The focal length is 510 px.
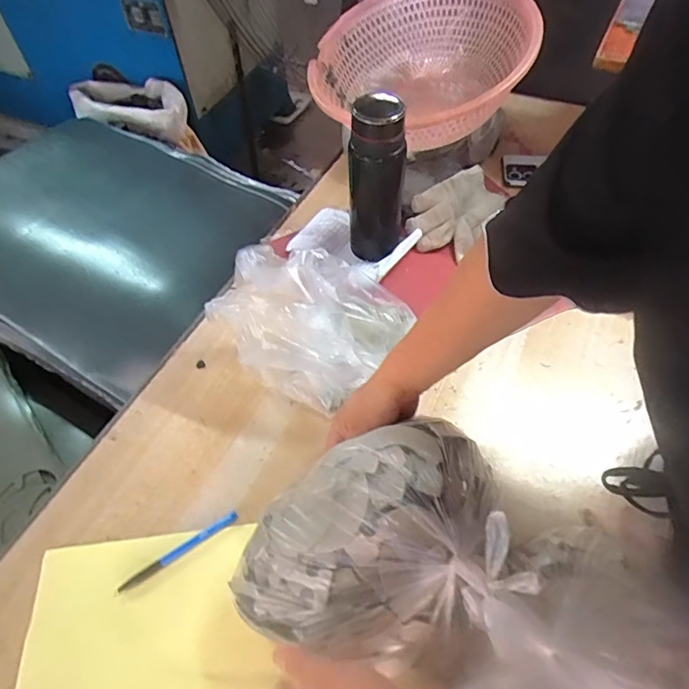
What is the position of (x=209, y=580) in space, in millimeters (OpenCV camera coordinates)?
(-134, 234, 503)

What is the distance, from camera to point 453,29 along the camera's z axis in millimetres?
835

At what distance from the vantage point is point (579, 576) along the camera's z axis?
0.406 meters

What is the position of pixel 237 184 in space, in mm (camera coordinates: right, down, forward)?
(-269, -400, 1268)

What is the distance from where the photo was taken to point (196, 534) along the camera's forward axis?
53.0 centimetres

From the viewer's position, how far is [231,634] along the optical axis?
1.547 ft

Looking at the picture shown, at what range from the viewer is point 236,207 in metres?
1.256

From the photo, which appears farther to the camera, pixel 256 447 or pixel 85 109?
pixel 85 109

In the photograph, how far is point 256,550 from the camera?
42.7cm

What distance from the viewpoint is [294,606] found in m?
0.405

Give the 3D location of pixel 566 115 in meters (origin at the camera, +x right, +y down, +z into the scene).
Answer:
(0.435, -0.449, 0.992)

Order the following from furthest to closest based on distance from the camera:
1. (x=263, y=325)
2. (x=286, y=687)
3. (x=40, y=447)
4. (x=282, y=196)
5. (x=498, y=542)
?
(x=282, y=196) → (x=40, y=447) → (x=263, y=325) → (x=498, y=542) → (x=286, y=687)

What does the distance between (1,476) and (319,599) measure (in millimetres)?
910

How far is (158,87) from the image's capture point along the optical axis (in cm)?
182.8

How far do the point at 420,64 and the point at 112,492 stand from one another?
822 mm

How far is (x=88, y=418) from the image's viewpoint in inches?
47.78

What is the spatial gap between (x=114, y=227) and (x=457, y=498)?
107.4 centimetres

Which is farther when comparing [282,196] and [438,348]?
[282,196]

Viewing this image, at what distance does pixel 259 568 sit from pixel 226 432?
0.212 meters

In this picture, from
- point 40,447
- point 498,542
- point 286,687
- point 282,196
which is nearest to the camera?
point 286,687

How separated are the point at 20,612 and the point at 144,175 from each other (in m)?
1.084

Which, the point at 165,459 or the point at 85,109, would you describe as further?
the point at 85,109

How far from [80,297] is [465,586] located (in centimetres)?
128.5
